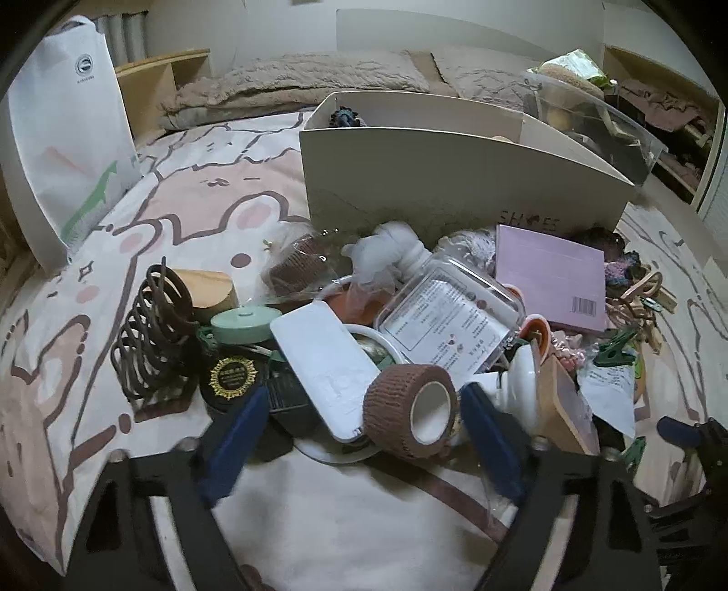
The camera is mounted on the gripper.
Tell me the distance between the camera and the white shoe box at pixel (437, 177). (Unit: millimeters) 174 millimetres
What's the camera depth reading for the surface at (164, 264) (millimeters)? 137 millimetres
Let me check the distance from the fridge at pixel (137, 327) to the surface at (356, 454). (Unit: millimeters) I can't spot any fridge.
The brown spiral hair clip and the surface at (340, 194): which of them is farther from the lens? the surface at (340, 194)
